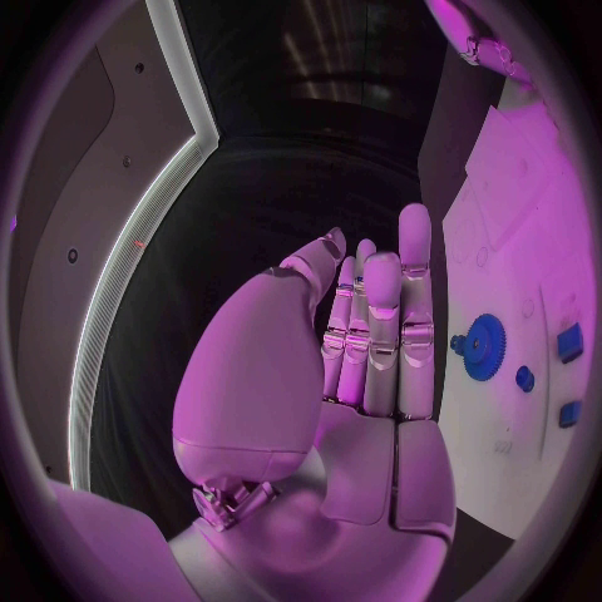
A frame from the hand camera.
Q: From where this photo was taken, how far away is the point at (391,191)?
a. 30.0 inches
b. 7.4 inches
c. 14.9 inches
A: a.
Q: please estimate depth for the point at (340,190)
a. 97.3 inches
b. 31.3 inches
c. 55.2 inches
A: b.
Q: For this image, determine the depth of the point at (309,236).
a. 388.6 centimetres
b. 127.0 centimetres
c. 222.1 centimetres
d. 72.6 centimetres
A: d.
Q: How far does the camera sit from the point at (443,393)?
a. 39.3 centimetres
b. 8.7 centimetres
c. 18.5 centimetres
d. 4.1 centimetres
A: c.
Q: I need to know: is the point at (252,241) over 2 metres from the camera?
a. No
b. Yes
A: a.
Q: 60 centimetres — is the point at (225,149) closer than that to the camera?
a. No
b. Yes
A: a.
